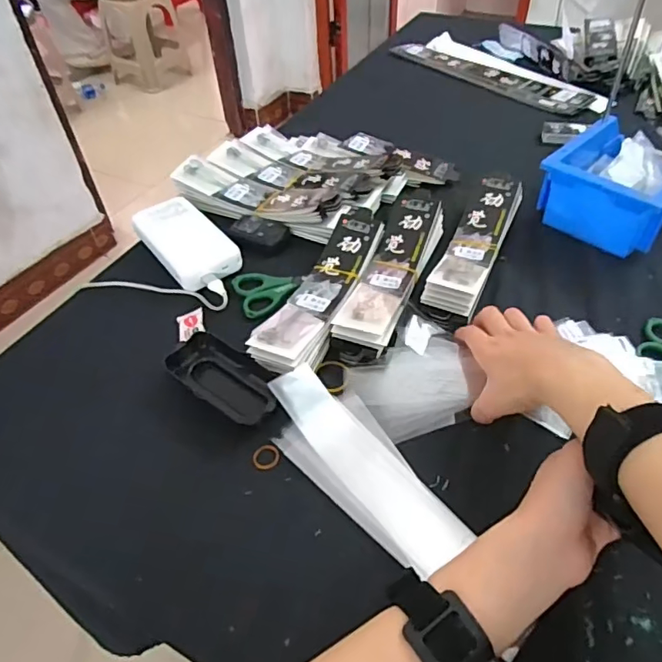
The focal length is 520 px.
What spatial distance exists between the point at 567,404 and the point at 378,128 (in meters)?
0.69

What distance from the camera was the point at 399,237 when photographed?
0.55m

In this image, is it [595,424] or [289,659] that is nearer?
[595,424]

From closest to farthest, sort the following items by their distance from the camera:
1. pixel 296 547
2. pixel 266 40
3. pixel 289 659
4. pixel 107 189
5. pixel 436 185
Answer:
pixel 289 659
pixel 296 547
pixel 436 185
pixel 107 189
pixel 266 40

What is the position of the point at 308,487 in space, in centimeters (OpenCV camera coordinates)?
(-1.7, 11.8, 39.5)

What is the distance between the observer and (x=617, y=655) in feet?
1.03

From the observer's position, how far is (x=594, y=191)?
0.53 m

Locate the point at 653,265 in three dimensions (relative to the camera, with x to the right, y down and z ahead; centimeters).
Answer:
(33.2, -6.8, 53.9)

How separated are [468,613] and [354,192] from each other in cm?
44.6

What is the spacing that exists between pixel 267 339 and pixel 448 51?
29.30 inches

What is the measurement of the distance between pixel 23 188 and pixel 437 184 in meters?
1.32

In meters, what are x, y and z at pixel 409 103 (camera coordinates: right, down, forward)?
(0.133, -0.387, 0.891)

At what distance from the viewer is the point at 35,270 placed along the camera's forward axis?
5.281 ft

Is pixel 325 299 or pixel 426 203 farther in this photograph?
pixel 426 203

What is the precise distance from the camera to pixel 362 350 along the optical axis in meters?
0.47

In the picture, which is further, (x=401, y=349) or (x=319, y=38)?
(x=319, y=38)

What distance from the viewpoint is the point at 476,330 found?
445 millimetres

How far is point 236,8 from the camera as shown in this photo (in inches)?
76.69

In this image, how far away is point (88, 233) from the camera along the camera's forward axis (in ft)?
5.60

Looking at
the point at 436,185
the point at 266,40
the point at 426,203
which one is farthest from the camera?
the point at 266,40

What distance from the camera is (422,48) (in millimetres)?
938

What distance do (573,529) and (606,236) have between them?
1.177 ft

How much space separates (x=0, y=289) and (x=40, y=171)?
0.36 m
